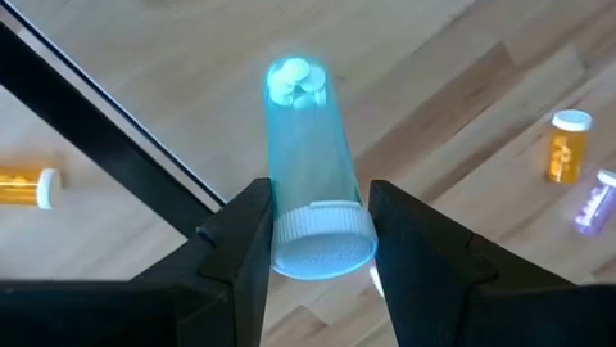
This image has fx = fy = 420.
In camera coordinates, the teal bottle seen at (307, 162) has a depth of 10.5 cm.
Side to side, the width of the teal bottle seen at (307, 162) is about 2.2 cm.
